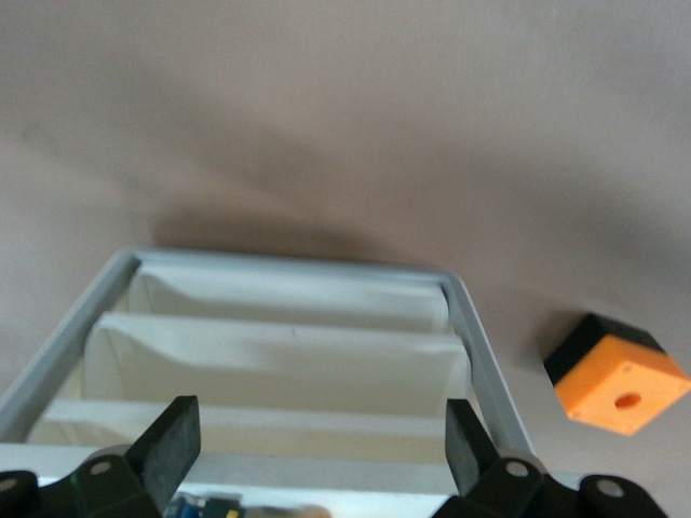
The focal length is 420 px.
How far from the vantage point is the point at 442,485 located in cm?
18.4

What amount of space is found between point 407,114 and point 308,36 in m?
0.083

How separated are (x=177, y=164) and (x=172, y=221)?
5.2 centimetres

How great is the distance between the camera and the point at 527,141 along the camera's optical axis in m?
0.300

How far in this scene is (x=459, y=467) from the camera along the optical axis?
131 mm

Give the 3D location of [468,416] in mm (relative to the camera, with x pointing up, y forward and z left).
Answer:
(-49, 134, -38)

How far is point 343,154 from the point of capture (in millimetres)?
308

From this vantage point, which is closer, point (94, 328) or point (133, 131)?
point (94, 328)

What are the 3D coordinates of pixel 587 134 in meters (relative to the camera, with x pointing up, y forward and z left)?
(0.092, 0.296, -0.171)

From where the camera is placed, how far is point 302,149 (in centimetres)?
30.6

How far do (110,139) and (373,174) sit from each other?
195mm

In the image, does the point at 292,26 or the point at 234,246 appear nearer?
the point at 292,26

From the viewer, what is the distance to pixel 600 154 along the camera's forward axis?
0.304 meters

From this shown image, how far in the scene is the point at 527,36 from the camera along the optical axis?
262mm

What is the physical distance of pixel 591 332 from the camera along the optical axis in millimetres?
381

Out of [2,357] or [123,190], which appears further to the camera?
[2,357]

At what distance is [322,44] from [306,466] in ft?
0.804

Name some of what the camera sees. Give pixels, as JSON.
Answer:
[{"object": "yellow button", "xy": [231, 514]}]
